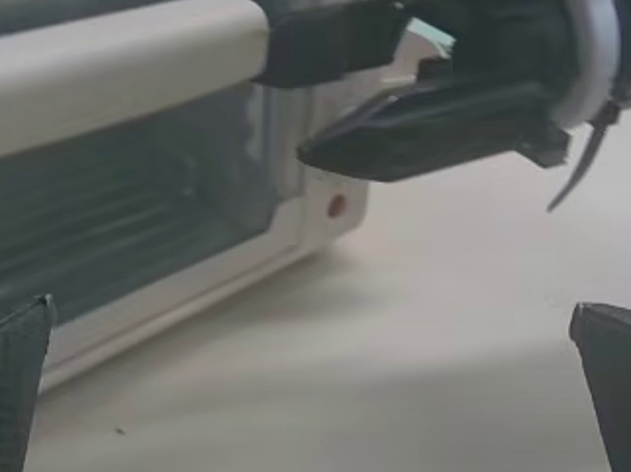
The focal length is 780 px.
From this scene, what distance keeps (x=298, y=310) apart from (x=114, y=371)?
0.301ft

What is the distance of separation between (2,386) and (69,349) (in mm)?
221

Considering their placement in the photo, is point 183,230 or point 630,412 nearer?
point 630,412

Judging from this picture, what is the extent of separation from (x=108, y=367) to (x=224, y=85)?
0.452ft

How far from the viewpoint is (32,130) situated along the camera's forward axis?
0.204 m

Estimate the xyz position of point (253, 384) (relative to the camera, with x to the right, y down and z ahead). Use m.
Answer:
(-0.026, 0.062, 0.319)

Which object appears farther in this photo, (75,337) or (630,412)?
(75,337)

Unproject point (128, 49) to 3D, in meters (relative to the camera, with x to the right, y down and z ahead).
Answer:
(-0.053, -0.052, 0.218)

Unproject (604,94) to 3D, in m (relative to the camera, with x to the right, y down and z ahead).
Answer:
(0.093, -0.046, 0.260)

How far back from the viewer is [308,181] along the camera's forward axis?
353 mm

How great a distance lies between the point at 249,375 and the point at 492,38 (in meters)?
0.164

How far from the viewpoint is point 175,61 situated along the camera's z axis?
0.229 m

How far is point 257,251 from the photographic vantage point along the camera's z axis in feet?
1.149

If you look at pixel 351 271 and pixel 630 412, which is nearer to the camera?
pixel 630 412

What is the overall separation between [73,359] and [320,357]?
0.106 meters

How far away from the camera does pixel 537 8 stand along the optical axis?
251mm

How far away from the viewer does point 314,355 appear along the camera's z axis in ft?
1.111

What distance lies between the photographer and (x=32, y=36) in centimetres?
21.0

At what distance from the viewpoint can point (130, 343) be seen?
31.5cm

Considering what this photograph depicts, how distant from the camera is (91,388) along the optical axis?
305 millimetres

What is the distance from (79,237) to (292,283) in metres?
0.105
